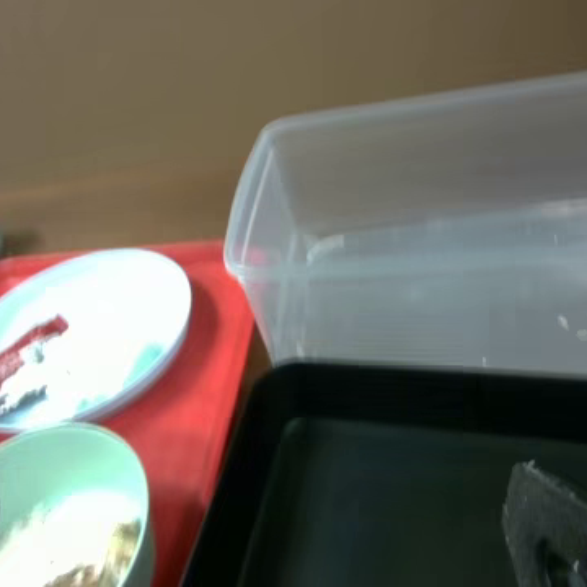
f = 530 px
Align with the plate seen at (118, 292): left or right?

left

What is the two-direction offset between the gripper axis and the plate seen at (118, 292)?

left: 110 millimeters, then down: 110 millimeters

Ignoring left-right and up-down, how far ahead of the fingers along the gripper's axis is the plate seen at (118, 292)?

323 millimeters

